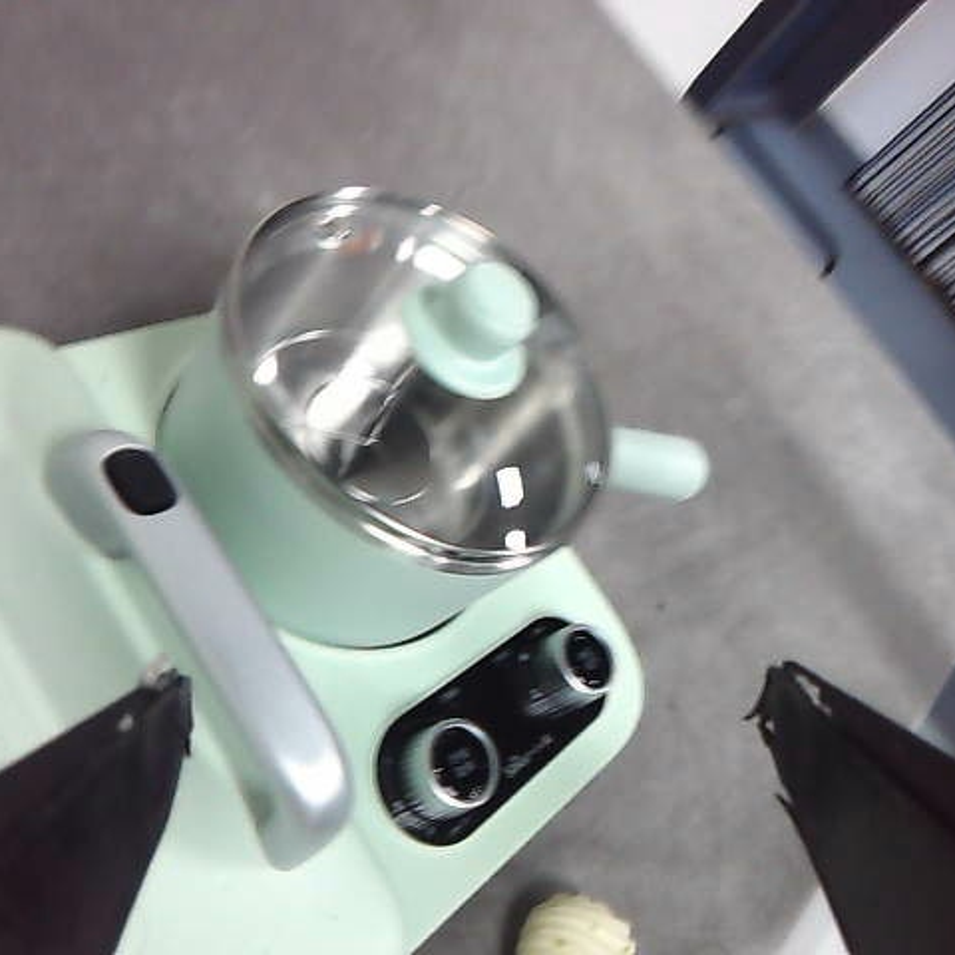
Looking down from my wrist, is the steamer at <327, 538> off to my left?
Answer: yes
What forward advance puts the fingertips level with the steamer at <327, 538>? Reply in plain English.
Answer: Approx. 16.2 cm.
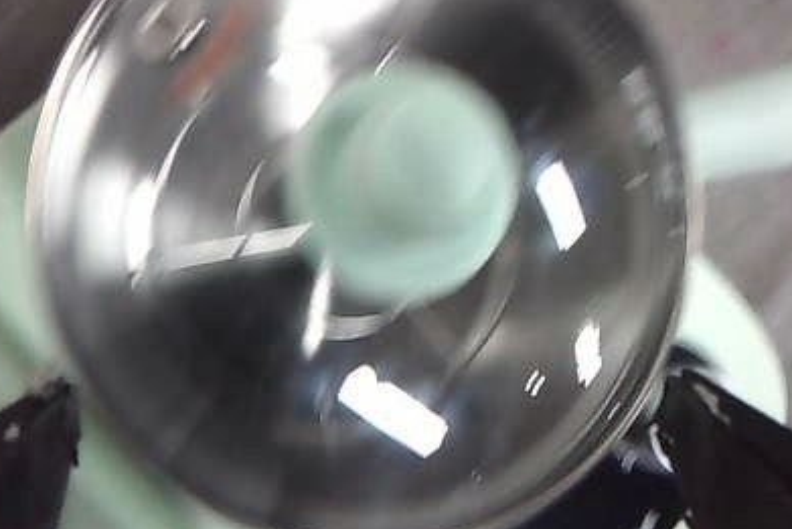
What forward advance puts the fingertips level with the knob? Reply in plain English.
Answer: Approx. 5.8 cm.
